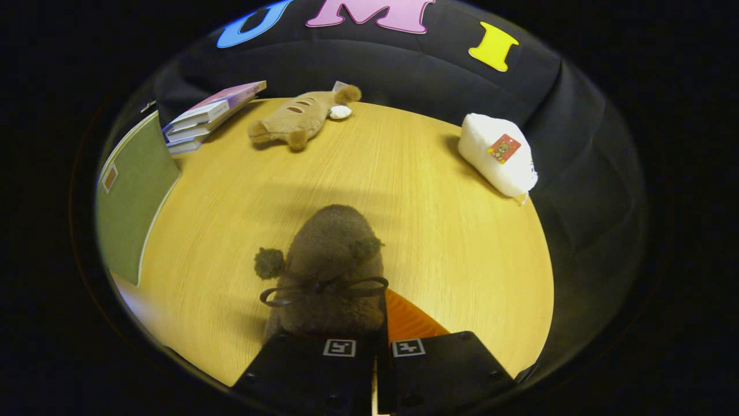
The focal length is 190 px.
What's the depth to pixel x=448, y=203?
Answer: The depth is 0.259 meters.
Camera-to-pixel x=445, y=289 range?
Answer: Close to 0.183 meters.
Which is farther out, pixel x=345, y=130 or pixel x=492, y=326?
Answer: pixel x=345, y=130
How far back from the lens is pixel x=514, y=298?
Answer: About 0.183 meters.
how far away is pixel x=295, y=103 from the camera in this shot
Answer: Somewhere near 0.270 meters.
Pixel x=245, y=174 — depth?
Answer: Roughly 0.239 meters.
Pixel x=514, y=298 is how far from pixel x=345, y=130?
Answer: It comes to 0.435 meters.
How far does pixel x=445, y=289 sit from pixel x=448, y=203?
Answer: Around 0.140 meters.
